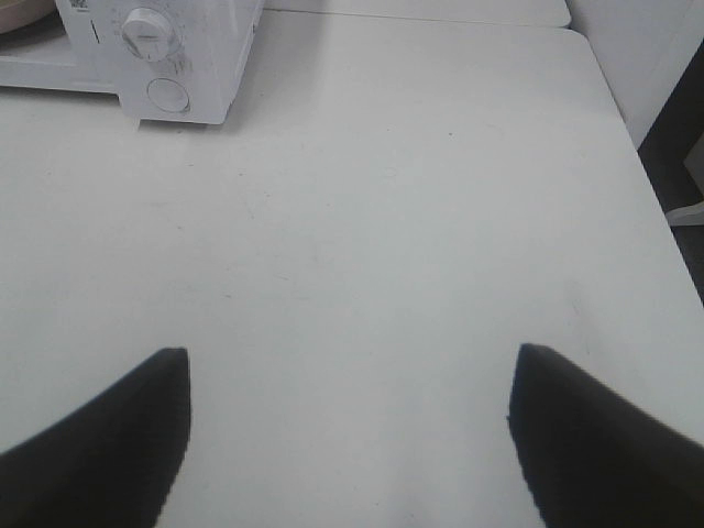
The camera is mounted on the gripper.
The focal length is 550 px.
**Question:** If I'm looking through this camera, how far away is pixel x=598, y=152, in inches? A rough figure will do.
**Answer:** Looks like 21 in.

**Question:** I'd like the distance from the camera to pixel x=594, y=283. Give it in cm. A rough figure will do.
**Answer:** I'd estimate 44 cm.

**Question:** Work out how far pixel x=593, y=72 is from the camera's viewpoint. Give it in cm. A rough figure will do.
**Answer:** 64 cm or so.

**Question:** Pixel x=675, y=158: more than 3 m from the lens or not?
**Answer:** No

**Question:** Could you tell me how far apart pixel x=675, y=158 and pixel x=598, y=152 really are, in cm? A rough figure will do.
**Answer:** approx 143 cm

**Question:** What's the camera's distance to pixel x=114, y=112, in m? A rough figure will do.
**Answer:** Maybe 0.54 m.

